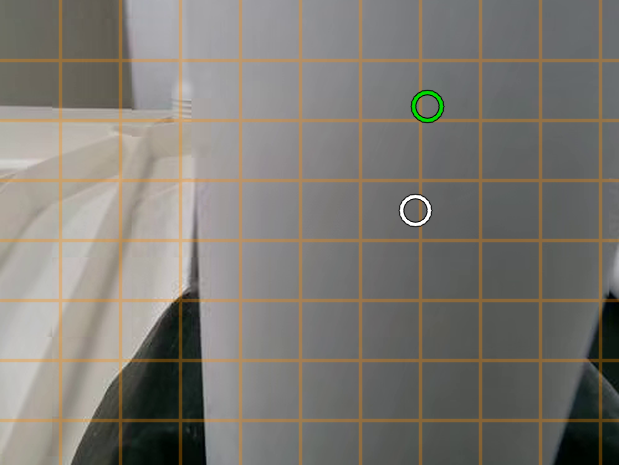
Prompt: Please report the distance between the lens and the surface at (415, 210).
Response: ~4.8 centimetres

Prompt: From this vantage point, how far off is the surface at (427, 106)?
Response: ~4.5 centimetres

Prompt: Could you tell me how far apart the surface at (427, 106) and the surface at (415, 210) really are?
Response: ~1.0 centimetres

